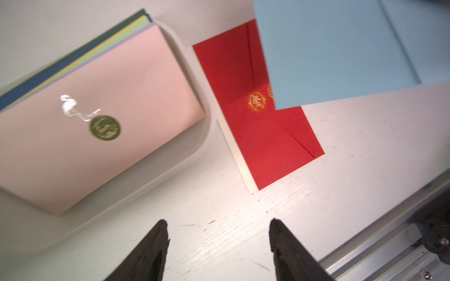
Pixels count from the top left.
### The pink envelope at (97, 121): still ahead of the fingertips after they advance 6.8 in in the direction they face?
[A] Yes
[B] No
[B]

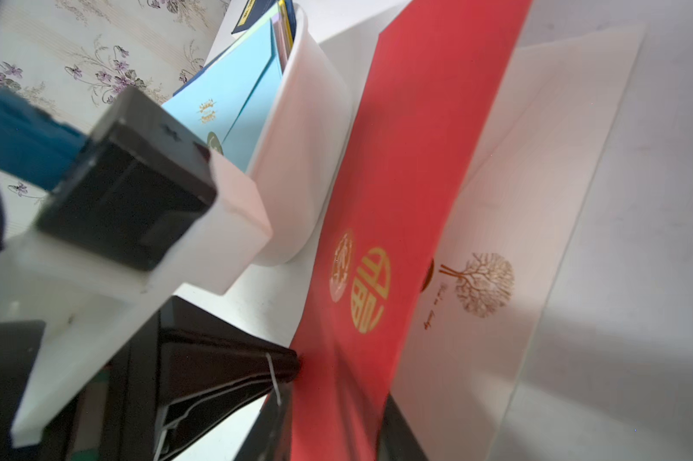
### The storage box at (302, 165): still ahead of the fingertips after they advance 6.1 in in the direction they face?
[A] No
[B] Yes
[A]

